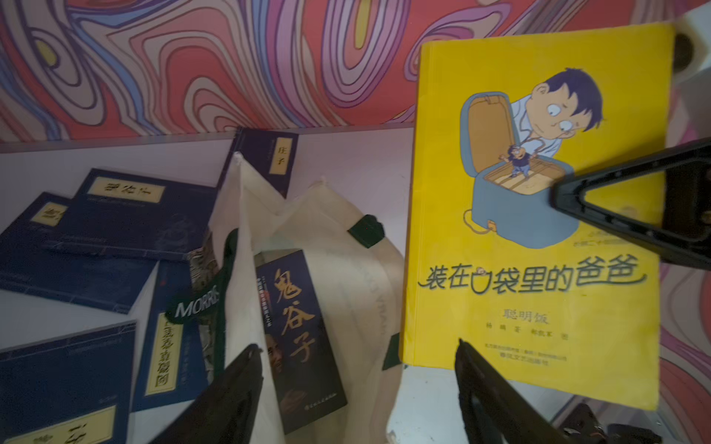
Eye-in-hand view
Suppose a cable pulls the yellow cartoon book seen at (534,108) and the dark book seen at (304,370) toward the lens at the same speed. Does the dark book seen at (304,370) arrive first?
=> No.
Counting sideways only, which of the dark book seen at (304,370) or the yellow cartoon book seen at (534,108) sits farther from the right side of the frame?
=> The dark book.
In a horizontally flipped copy of this photo, which side of the dark book seen at (304,370) would the yellow cartoon book seen at (534,108) be on: right or left?
=> Left.
